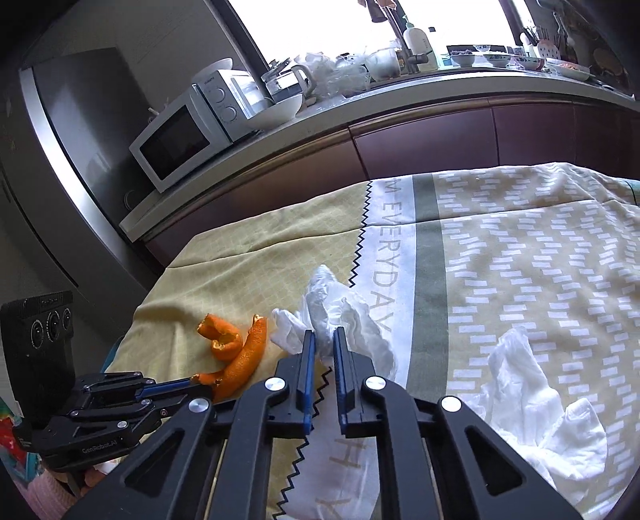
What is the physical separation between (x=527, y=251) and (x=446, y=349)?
0.100 m

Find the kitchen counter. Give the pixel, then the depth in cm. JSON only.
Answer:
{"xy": [400, 96], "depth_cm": 36.9}

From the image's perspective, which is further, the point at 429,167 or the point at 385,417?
the point at 429,167

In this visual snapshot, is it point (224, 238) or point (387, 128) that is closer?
point (224, 238)

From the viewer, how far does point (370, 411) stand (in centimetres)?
6.9

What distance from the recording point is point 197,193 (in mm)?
535

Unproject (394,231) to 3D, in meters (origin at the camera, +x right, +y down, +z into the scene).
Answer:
(0.064, -0.040, 0.207)

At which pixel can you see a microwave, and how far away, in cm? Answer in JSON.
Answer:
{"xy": [175, 143], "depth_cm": 61.2}

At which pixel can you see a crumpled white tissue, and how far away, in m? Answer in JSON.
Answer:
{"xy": [341, 319], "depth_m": 0.127}

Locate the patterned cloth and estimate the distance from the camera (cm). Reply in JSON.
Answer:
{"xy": [520, 247], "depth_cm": 13.7}

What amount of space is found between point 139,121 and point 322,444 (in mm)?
1264

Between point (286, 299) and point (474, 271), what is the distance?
0.150m

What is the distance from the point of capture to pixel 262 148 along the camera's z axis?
0.461 metres

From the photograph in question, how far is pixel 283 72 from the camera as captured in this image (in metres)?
0.682

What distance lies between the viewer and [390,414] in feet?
0.206

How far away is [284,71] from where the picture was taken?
67.5 cm

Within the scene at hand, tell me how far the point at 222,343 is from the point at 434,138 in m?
0.529

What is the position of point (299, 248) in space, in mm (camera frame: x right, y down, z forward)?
(-22, -30, 246)

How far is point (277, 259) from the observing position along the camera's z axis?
0.251 m

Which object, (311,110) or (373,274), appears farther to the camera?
(311,110)

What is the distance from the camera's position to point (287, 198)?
0.550 meters
